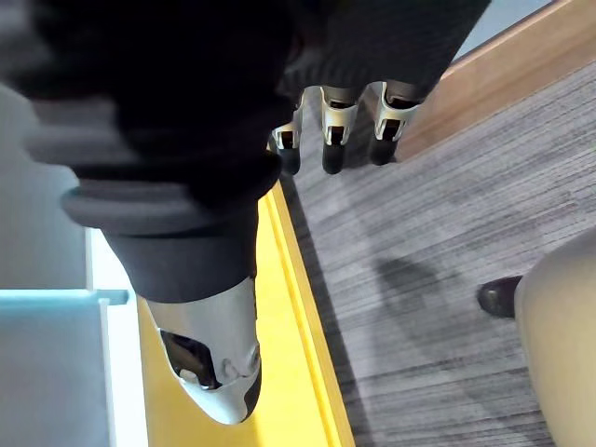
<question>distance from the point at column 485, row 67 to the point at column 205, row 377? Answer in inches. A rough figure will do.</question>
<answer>Between the point at column 485, row 67 and the point at column 205, row 377, the distance is 23 inches.</answer>
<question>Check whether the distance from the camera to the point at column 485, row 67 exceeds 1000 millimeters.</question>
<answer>No.</answer>
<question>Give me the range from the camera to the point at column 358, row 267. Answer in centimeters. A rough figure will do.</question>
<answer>Relative to the camera, the point at column 358, row 267 sits at a depth of 67 centimeters.</answer>
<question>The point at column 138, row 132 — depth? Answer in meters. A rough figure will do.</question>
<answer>The distance between the lens and the point at column 138, row 132 is 0.05 meters.</answer>
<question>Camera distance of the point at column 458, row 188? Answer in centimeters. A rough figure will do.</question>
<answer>The distance between the lens and the point at column 458, row 188 is 58 centimeters.</answer>
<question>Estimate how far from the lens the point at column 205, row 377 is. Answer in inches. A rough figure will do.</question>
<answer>In this image, the depth of the point at column 205, row 377 is roughly 3 inches.</answer>
